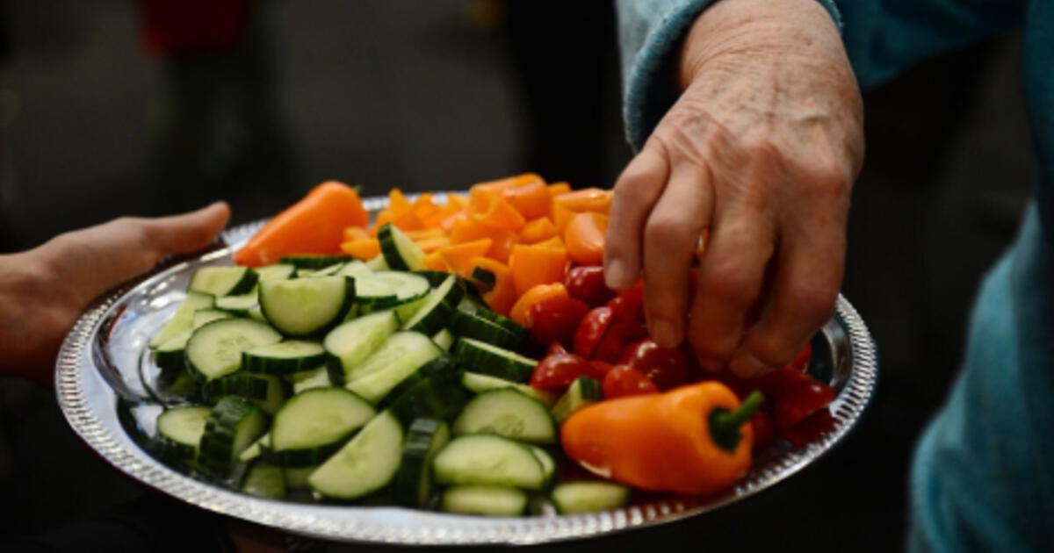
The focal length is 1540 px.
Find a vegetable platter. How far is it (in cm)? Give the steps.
Position in the image: (372, 409)
Endpoints: (56, 370), (821, 453)
Apparent span = √((821 − 56)² + (453 − 370)²) = 769 px
Real span ≈ 32.9 cm
Distance from the camera = focal length × real span / apparent span = 1540 × 32.9 / 769 = 65.9 cm
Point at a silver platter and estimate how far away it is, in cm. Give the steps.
Position in the image: (131, 412)
Endpoints: (61, 399), (826, 449)
Apparent span = √((826 − 61)² + (449 − 399)²) = 767 px
Real span ≈ 33.8 cm
Distance from the camera = focal length × real span / apparent span = 1540 × 33.8 / 767 = 67.9 cm
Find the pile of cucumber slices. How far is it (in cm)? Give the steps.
Position in the image: (364, 390)
Endpoints: (149, 343), (626, 491)
Apparent span = √((626 − 149)² + (491 − 343)²) = 499 px
Real span ≈ 21.8 cm
Distance from the camera = focal length × real span / apparent span = 1540 × 21.8 / 499 = 67.3 cm
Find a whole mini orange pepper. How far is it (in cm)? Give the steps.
Position in the image: (666, 439)
Endpoints: (563, 441), (753, 435)
Apparent span = √((753 − 563)² + (441 − 435)²) = 190 px
Real span ≈ 7.6 cm
Distance from the camera = focal length × real span / apparent span = 1540 × 7.6 / 190 = 61.6 cm
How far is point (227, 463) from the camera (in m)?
0.649
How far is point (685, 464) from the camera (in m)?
0.610
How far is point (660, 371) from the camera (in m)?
0.653
